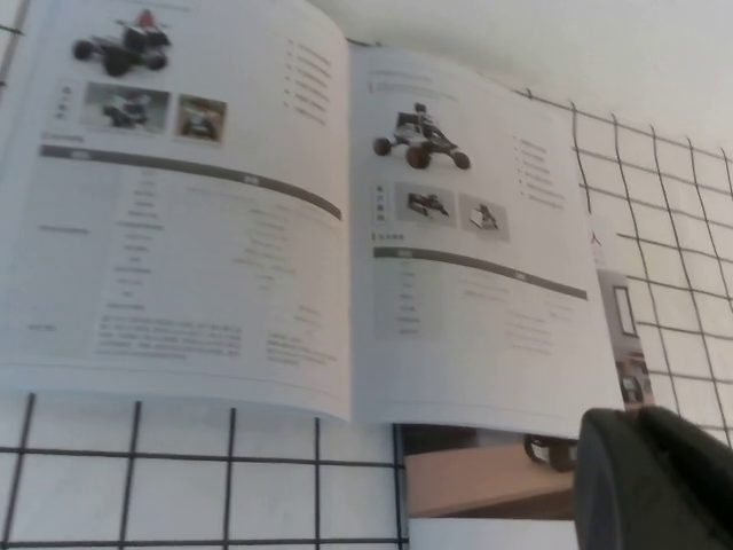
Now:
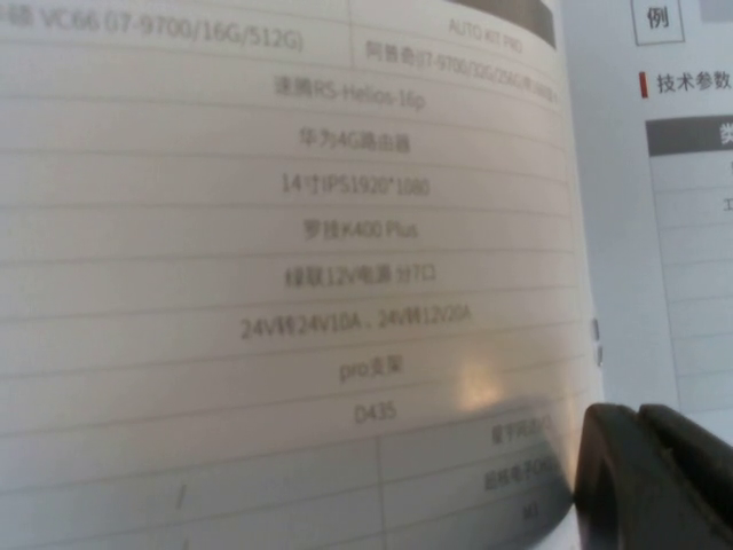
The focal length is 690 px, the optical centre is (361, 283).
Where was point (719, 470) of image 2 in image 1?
on the gripper
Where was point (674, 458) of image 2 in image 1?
on the gripper
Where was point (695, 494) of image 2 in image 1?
on the gripper
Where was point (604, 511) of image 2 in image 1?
on the gripper
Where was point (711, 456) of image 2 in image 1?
on the gripper
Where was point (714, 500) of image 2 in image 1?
on the gripper
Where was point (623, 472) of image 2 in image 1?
on the gripper
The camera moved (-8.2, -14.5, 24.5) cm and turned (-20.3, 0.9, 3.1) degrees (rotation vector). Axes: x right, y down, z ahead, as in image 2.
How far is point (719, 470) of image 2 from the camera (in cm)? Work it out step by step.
Same point in image 1: it moves with the camera, so can't triangulate
Depth by eye ≈ 8.8 cm
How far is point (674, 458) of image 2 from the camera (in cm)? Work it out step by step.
Same point in image 1: it moves with the camera, so can't triangulate
Depth by eye ≈ 9.3 cm
